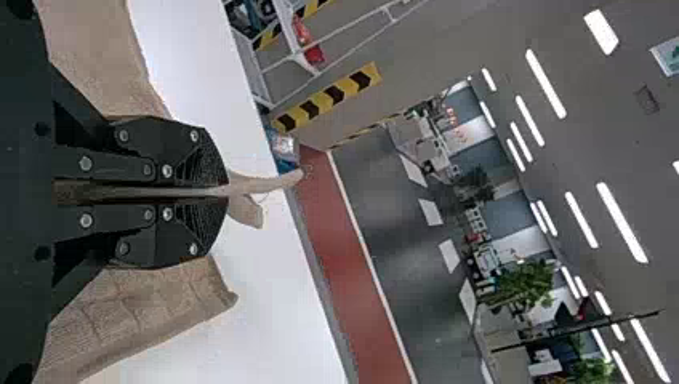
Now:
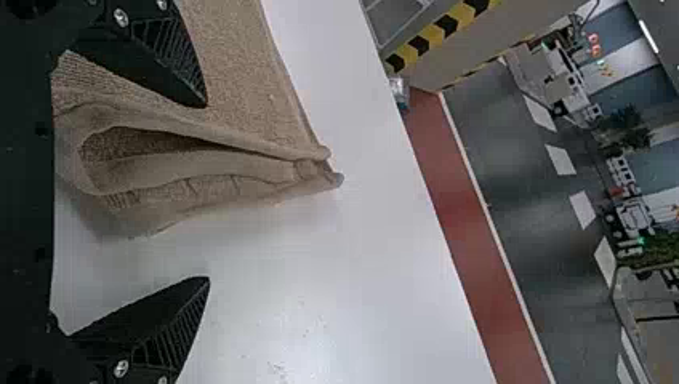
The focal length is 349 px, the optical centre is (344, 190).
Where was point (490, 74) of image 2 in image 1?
[372, 137]
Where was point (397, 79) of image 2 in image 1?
[288, 138]
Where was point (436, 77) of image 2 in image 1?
[325, 138]
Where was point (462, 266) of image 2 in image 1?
[348, 318]
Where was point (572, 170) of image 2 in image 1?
[439, 221]
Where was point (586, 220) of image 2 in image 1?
[453, 264]
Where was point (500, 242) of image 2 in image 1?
[382, 291]
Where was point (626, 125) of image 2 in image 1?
[478, 183]
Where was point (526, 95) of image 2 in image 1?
[402, 154]
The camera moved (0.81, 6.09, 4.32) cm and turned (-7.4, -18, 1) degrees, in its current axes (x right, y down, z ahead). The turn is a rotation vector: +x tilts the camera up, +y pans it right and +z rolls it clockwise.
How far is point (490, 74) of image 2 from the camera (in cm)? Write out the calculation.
Match in image 1: (372, 137)
Lens distortion: small
Without the rotation = (372, 137) rotated by (7.4, 18, -1) degrees = (491, 81)
Parallax in y = 81 - 74 = 7 px, too small to triangulate
Estimated depth ~ 476.3 cm
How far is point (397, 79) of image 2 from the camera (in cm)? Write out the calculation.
Match in image 1: (288, 138)
Lens distortion: small
Without the rotation = (288, 138) rotated by (7.4, 18, -1) degrees = (397, 91)
Parallax in y = 91 - 79 = 12 px
Pixels from centre = 91 - 190 = -99 px
Depth = (focal length * move down - pixels from centre * move ahead) / parallax = (349 * 6.09 - (-99) * 4.32) / 12 = (2125.41 - (-427.68)) / 12 = 2553.09 / 12 = 212.8 cm
